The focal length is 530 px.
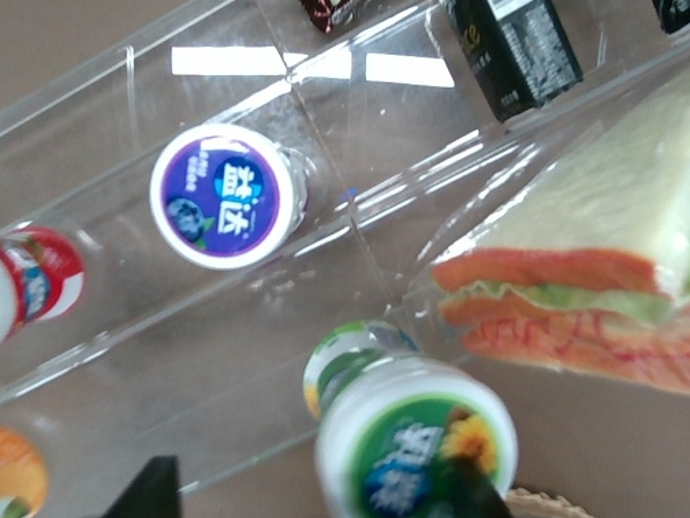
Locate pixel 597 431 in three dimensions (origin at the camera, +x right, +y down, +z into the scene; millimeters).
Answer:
(186, 127, 376)

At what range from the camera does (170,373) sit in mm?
235

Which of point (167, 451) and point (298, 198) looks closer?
point (298, 198)

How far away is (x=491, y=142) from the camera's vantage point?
0.353 meters

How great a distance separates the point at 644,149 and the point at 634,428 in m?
0.297

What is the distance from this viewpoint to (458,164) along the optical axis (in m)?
0.356

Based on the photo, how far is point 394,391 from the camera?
14.3 centimetres

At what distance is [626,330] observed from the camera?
0.428 feet

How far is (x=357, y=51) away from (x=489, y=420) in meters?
0.277

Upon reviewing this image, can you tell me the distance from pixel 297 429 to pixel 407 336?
73mm

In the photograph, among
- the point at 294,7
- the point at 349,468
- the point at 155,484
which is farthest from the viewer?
the point at 294,7

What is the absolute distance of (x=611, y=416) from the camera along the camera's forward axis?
37.4 centimetres

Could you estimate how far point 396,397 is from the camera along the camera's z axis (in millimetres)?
142

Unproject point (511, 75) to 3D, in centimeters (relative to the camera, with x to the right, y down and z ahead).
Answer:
(7.0, -7.7, 22.4)

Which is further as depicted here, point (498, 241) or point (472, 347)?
point (472, 347)

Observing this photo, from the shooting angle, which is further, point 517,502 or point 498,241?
point 517,502

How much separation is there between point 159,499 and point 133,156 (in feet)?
0.962

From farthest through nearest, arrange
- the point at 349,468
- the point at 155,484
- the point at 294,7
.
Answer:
the point at 294,7 > the point at 349,468 > the point at 155,484

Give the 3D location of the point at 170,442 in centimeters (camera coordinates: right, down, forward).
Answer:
(-8.1, 8.4, 23.9)

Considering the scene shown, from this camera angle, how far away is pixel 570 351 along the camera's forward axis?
160 millimetres

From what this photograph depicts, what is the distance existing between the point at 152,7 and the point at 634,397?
430 millimetres

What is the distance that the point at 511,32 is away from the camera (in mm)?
215

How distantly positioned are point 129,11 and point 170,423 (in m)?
0.274
